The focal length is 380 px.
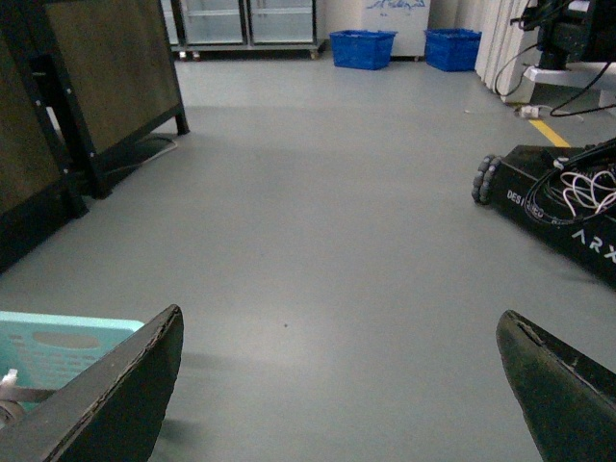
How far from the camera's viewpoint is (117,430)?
7.1 centimetres

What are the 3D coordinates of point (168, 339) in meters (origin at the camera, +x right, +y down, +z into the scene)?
(-0.032, 0.024, 0.088)

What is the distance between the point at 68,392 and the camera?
0.07 meters

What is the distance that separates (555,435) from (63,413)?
95 millimetres

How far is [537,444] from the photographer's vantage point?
0.08 meters

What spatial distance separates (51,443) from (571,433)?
0.09 metres

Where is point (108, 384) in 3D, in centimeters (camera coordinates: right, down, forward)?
(-3.7, 2.7, 6.9)

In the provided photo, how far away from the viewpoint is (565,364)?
0.08m

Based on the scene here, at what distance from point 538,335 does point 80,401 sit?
9.4cm

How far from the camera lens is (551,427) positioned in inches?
3.17

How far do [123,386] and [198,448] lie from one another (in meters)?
0.62

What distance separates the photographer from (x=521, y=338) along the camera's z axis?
0.291ft

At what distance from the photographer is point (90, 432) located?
0.06 meters

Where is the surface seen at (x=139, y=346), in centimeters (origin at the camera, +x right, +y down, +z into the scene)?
(-3.6, 2.3, 8.0)

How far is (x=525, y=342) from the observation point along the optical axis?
0.09 metres

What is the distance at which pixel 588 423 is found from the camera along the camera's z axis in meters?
0.07
